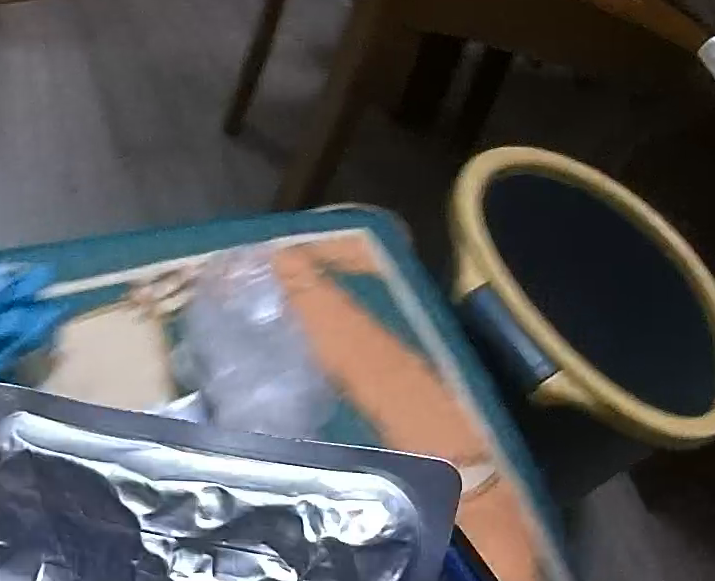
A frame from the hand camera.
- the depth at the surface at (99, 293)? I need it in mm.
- The depth of the surface at (99, 293) is 294 mm.
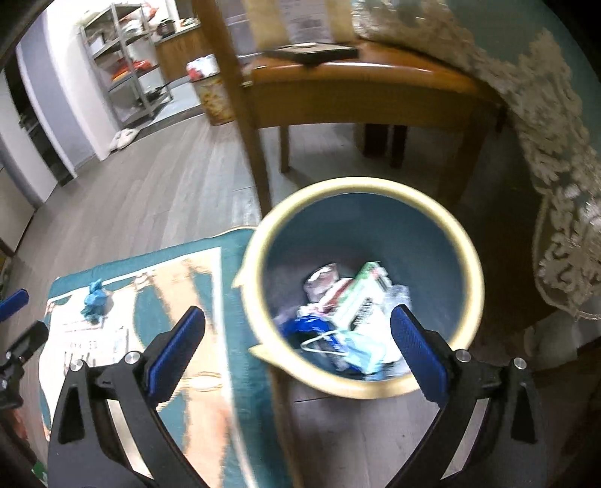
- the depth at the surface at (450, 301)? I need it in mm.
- The depth of the surface at (450, 301) is 228 mm.
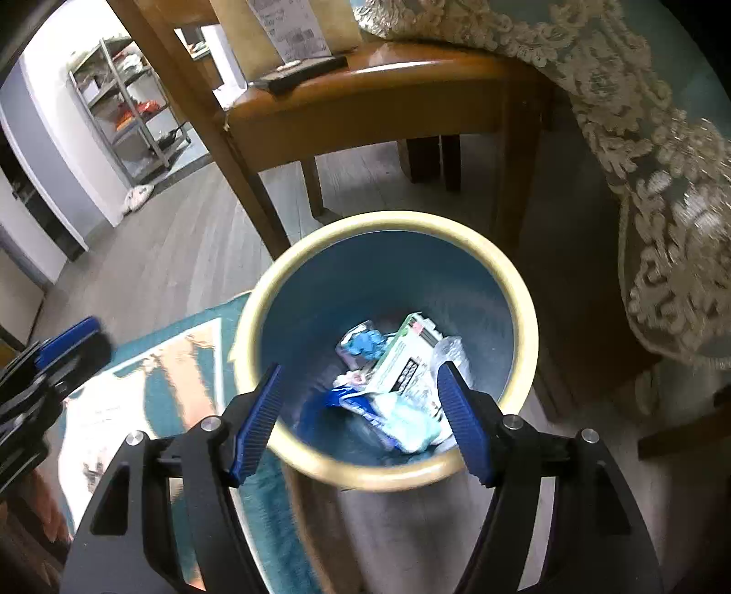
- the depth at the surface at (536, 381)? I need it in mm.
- The depth of the surface at (536, 381) is 392 mm.
